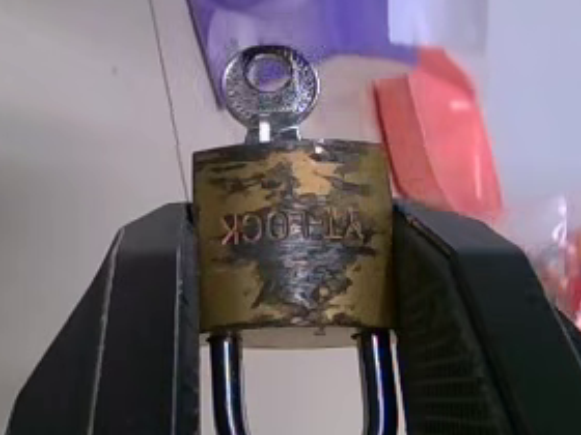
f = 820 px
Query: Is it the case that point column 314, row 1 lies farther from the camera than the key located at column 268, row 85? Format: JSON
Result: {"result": true}
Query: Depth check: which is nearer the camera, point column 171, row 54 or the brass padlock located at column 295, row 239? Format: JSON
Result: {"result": "brass padlock located at column 295, row 239"}
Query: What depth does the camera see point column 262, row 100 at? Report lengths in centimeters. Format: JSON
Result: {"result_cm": 10.3}
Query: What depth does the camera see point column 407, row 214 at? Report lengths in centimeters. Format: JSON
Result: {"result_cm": 9.5}
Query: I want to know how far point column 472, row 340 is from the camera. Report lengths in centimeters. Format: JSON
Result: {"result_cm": 7.3}
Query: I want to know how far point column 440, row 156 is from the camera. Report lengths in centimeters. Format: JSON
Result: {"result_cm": 53.7}
